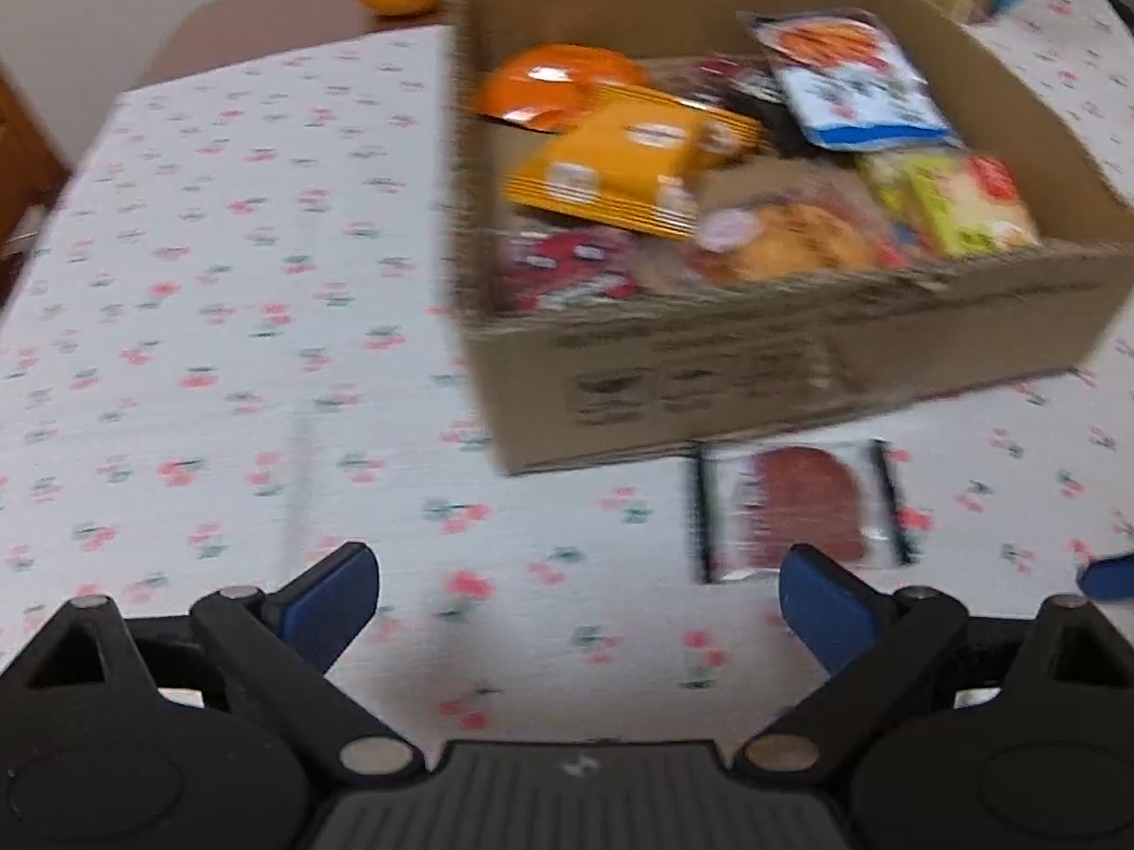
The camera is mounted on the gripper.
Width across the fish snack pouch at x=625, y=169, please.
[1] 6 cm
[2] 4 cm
1
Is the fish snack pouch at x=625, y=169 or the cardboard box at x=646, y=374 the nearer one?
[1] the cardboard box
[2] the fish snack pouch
1
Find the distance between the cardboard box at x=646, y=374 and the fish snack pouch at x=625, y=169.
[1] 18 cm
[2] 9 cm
2
